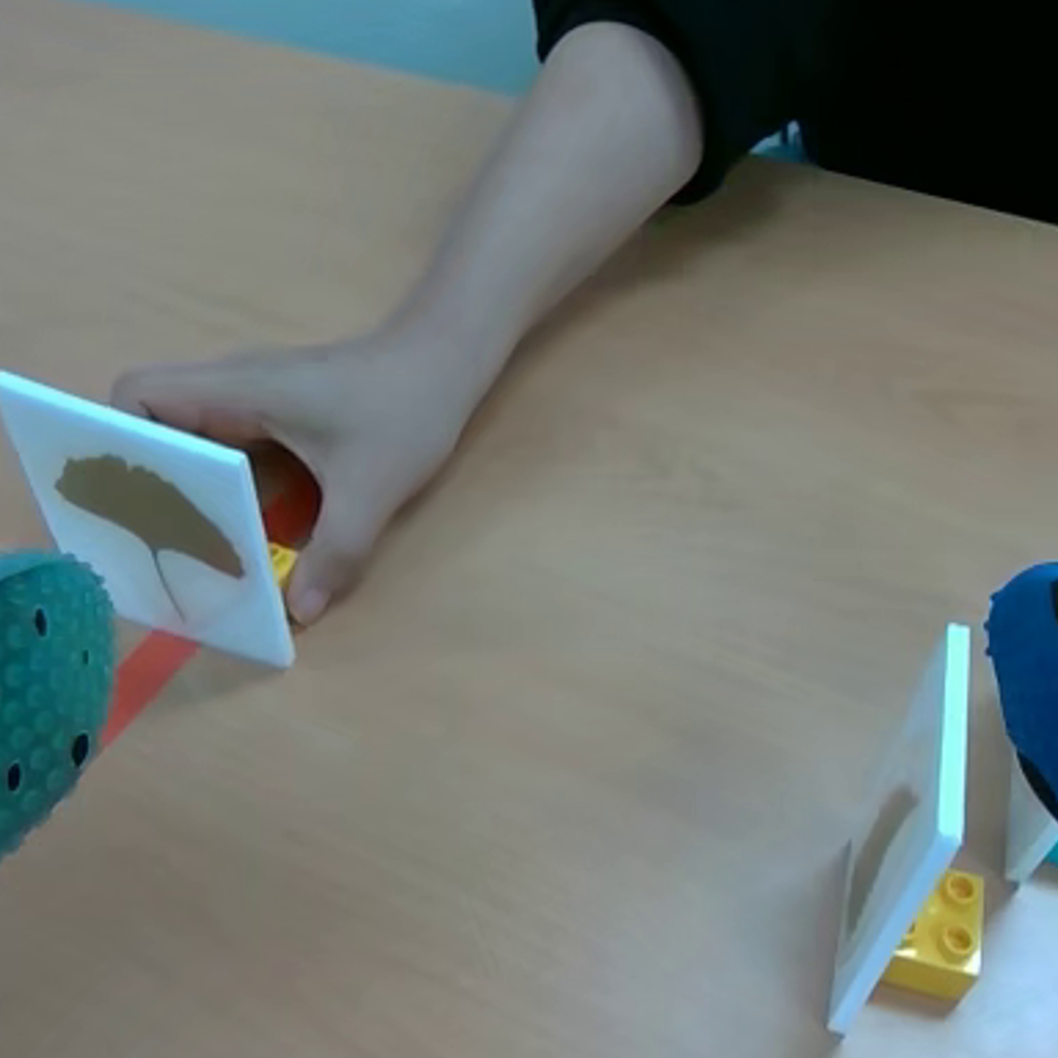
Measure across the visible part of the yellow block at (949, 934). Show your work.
True span ≈ 3.8 cm
Edges: (920, 993), (978, 877)
Apparent span = √((978 − 920)² + (993 − 877)²) = 130 px
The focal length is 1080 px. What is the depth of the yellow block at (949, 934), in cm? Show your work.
Depth = focal length × true span / apparent span = 1080 × 3.8 / 130 = 31.6 cm
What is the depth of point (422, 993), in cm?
31.5
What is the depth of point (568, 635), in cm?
40.5
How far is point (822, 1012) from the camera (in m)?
0.32
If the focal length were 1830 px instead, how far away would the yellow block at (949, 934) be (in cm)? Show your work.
Depth = focal length × true span / apparent span = 1830 × 3.8 / 130 = 53.5 cm
